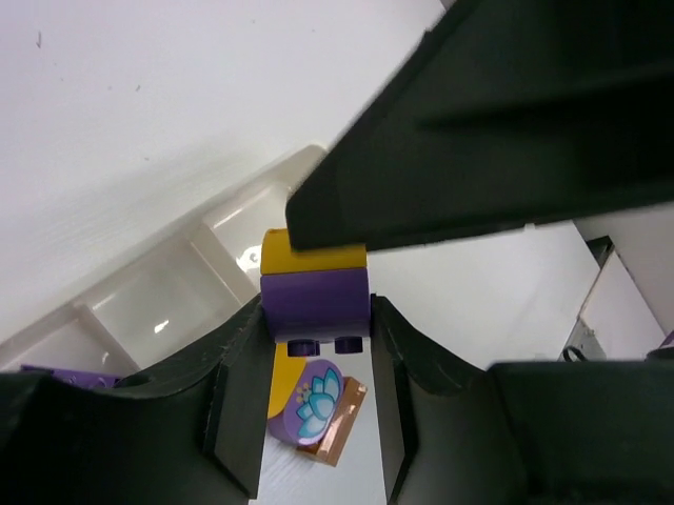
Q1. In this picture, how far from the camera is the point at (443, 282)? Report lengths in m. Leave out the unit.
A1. 0.455

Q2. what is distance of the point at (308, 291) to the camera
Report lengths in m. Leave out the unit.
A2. 0.121

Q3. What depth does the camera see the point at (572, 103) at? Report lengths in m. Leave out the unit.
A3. 0.078

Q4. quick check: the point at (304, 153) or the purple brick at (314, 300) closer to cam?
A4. purple brick at (314, 300)

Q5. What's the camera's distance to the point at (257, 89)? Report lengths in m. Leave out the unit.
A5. 0.389

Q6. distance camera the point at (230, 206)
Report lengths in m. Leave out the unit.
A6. 0.337

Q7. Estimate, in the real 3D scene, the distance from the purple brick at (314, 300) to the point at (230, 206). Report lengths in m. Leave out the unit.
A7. 0.236

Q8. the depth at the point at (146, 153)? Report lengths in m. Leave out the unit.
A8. 0.315

